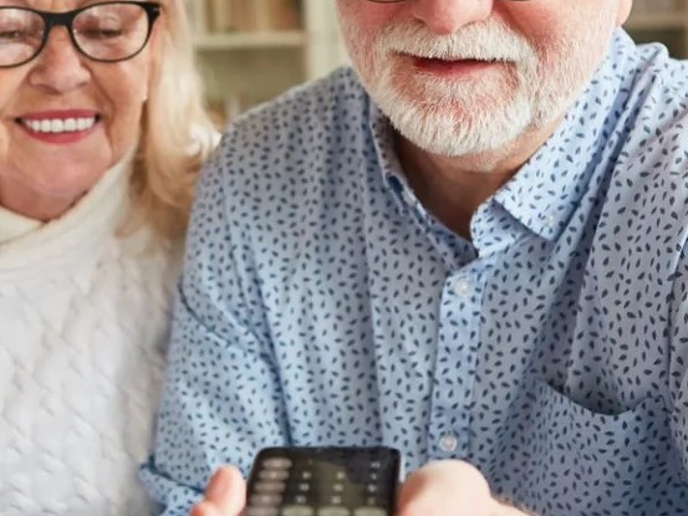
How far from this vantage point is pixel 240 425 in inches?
45.1

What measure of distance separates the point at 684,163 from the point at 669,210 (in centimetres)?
4

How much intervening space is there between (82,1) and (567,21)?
0.49m

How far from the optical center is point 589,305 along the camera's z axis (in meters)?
1.05

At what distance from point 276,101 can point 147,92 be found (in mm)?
146

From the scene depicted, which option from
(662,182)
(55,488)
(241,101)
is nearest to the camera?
(662,182)

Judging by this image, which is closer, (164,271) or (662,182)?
(662,182)

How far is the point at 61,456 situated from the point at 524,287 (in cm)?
45

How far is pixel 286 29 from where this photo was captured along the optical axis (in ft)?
11.8

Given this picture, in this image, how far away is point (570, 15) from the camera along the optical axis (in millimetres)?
1015

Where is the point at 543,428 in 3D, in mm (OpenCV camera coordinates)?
(155, 134, 1075)

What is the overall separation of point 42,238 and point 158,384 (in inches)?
7.1

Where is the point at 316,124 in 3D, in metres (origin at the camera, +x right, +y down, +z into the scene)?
(-0.03, -0.12, 1.21)

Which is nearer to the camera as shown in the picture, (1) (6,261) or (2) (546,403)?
(2) (546,403)

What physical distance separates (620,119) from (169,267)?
46 cm

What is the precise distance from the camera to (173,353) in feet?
3.88

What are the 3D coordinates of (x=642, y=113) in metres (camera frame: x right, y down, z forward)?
(0.23, -0.11, 1.08)

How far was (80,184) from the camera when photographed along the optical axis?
1.26m

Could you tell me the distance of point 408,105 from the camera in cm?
103

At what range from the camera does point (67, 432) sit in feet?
4.00

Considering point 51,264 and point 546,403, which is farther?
point 51,264

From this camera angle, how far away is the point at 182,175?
1.33 meters

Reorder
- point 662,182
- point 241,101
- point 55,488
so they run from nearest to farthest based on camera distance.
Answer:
point 662,182 < point 55,488 < point 241,101
